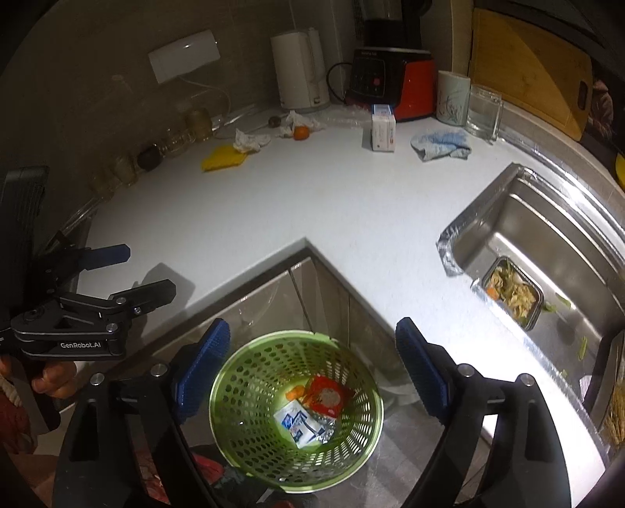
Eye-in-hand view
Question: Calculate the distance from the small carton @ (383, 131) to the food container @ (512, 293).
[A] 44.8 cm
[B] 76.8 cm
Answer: [A]

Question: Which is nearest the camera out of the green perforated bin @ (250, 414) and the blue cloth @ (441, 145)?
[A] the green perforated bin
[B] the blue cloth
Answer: [B]

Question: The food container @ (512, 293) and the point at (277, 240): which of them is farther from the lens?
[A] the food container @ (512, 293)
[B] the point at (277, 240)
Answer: [A]

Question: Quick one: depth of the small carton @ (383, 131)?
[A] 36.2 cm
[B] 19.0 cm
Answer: [A]

